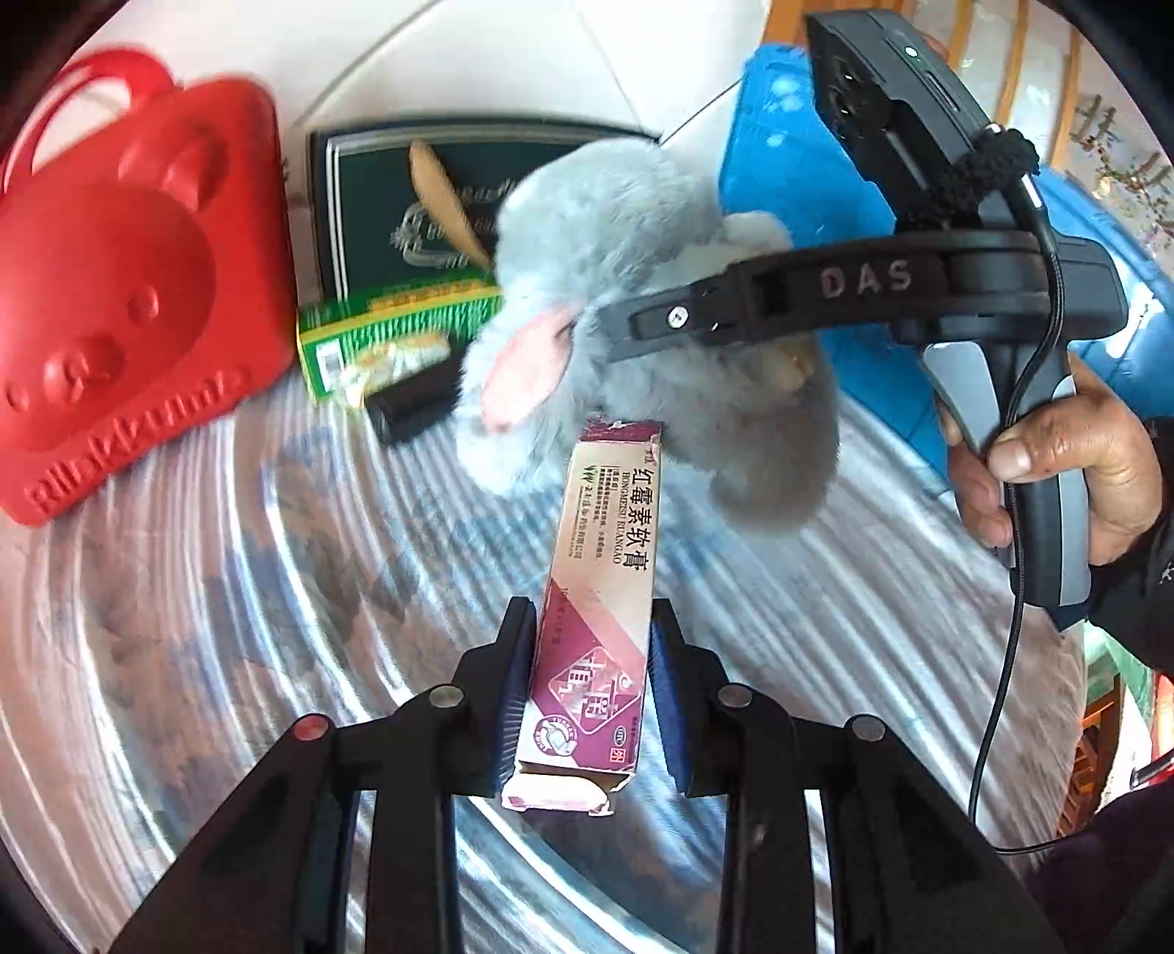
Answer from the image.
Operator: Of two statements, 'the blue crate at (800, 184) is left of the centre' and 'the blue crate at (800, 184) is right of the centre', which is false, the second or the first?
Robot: the first
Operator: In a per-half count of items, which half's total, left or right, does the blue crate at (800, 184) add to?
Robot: right
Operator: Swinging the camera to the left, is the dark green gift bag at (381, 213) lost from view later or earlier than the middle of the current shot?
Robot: later
